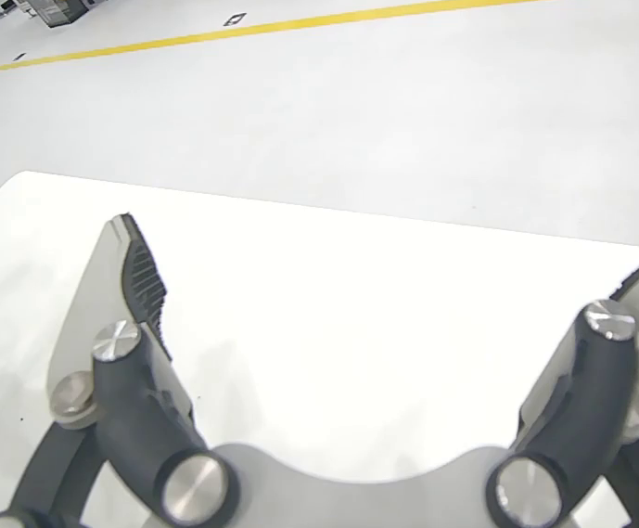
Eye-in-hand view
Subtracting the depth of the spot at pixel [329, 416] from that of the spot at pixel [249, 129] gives 1.39 metres.
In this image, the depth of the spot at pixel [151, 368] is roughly 0.09 metres.
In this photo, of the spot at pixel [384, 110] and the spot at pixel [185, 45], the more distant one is the spot at pixel [185, 45].
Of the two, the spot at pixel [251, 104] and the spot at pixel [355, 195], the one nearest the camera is the spot at pixel [355, 195].
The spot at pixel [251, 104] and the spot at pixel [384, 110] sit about 0.64 metres from each other.
